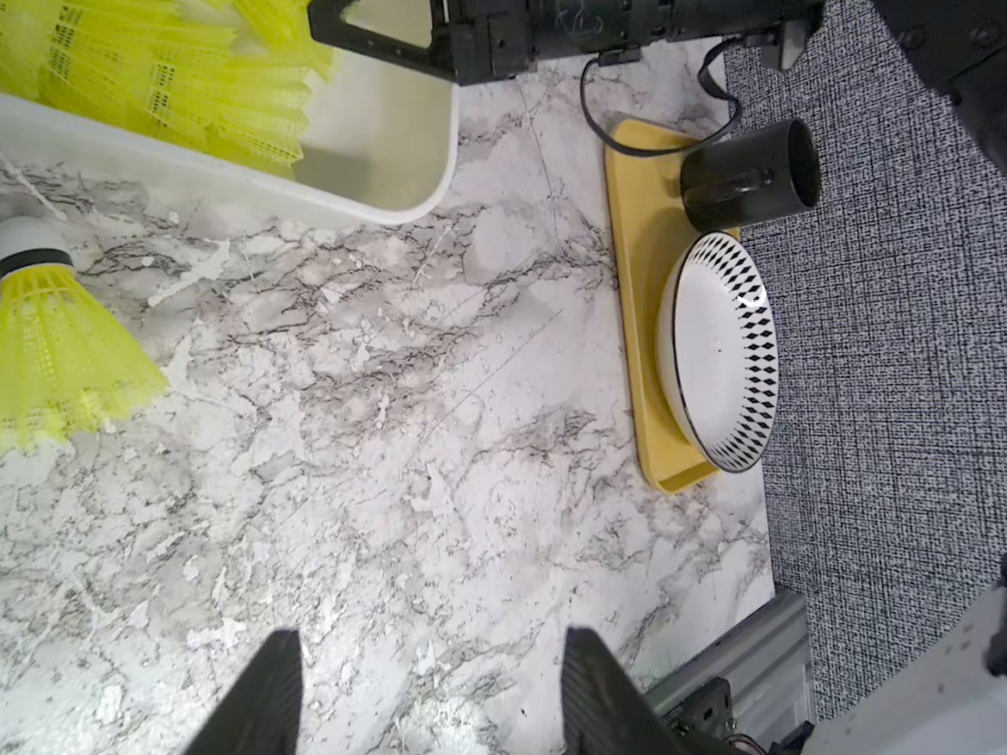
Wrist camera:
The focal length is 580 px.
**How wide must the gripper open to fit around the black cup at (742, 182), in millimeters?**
That'd be about 77 millimeters.

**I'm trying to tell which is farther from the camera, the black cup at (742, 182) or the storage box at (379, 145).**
That's the black cup.

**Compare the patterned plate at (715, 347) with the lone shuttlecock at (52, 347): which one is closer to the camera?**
It's the lone shuttlecock.

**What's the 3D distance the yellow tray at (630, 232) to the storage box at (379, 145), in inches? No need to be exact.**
Somewhere around 11 inches.

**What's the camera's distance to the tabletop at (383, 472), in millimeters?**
That's 330 millimeters.

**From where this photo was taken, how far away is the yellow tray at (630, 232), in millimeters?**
The depth is 504 millimeters.

